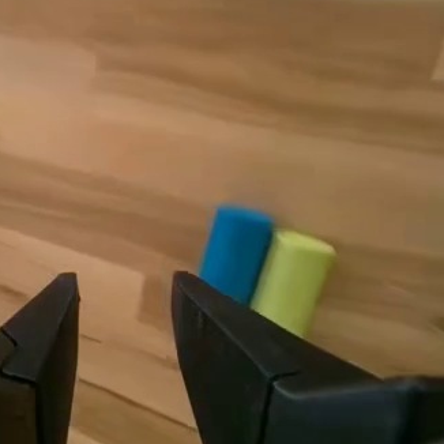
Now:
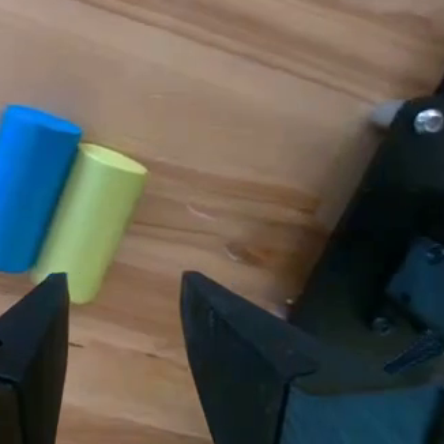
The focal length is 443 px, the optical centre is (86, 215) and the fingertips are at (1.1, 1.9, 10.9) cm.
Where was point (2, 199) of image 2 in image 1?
[215, 273]
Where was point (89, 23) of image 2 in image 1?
[280, 143]
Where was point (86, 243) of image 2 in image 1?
[280, 310]
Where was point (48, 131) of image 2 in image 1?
[245, 221]
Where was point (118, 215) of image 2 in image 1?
[309, 288]
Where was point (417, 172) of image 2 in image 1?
out of view
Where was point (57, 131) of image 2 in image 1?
[253, 221]
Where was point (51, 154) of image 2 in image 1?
[249, 239]
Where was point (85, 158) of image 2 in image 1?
[277, 241]
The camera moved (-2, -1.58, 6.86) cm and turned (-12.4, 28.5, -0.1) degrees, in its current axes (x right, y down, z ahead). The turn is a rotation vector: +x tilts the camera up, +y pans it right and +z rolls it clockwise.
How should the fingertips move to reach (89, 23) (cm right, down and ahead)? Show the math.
Match in image 1: (280, 143)
Lens distortion: small
Corrected for the turn = (280, 143) rotated by (12.4, -28.5, 0.1) degrees = (52, 48)
Disparity in x = 52 - 89 = -37 px
Pixels from centre = 52 - 86 = -34 px
Depth = (focal length × move right - pixels from centre × move ahead) / disparity = (443 × (-2) - (-34) × 6.86) / (-37) = (-886 - (-233.24)) / (-37) = -652.76 / (-37) = 17.6 cm
Right of the camera = (x - centre x) × depth / focal length = (89 - 86) × 17.6 / 443 = 0.1 cm
Down from the camera = (y - centre y) × depth / focal length = (23 - 215) × 17.6 / 443 = -7.6 cm
From the fingertips = (right, down, depth) - fingertips = (0.1, -7.6, 17.6) - (1.1, 1.9, 10.9) = (-1.0, -9.5, 6.7) cm
Would closing now pinch that exact spot? no
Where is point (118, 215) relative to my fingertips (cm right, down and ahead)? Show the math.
Match in image 1: (309, 288)
Lens distortion: small
Corrected for the turn = (309, 288) rotated by (12.4, -28.5, 0.1) degrees = (70, 187)
Disparity in x = 70 - 118 = -48 px
Pixels from centre = 70 - 86 = -16 px
Depth = (focal length × move right - pixels from centre × move ahead) / disparity = (443 × (-2) - (-16) × 6.86) / (-48) = (-886 - (-109.76)) / (-48) = -776.24 / (-48) = 16.2 cm
Right of the camera = (x - centre x) × depth / focal length = (118 - 86) × 16.2 / 443 = 1.2 cm
Down from the camera = (y - centre y) × depth / focal length = (215 - 215) × 16.2 / 443 = 0.0 cm
From the fingertips = (right, down, depth) - fingertips = (1.2, 0.0, 16.2) - (1.1, 1.9, 10.9) = (0.1, -1.9, 5.3) cm
Would closing now pinch that exact spot? no
